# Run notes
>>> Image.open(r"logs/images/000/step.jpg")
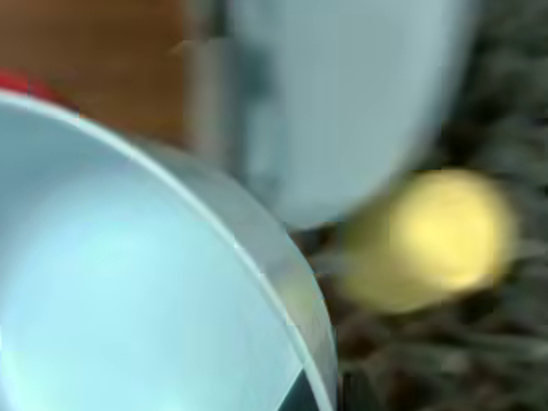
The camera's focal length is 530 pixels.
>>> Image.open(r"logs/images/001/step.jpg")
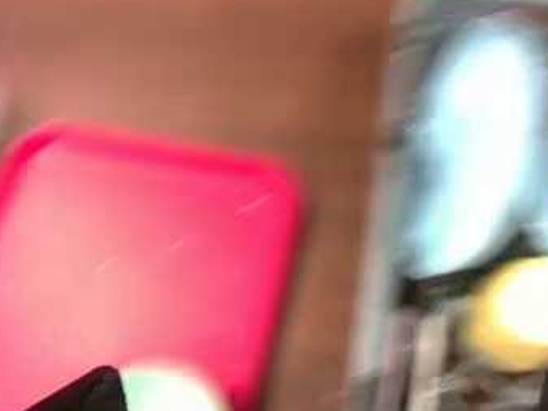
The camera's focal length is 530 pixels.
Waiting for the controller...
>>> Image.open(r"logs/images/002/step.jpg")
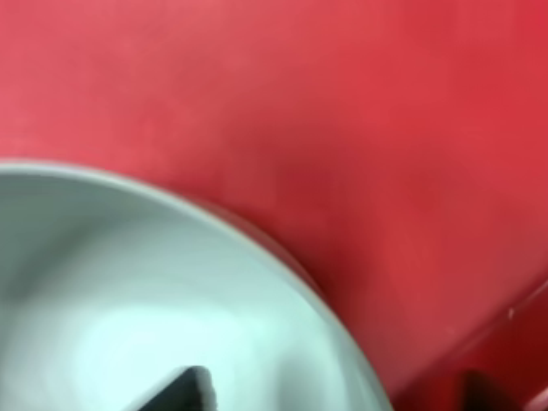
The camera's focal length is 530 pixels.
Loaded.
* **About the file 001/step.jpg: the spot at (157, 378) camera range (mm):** 430
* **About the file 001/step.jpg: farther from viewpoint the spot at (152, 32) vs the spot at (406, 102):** spot at (152, 32)
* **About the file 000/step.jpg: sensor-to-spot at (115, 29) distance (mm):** 347
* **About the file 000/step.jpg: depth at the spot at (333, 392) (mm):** 78
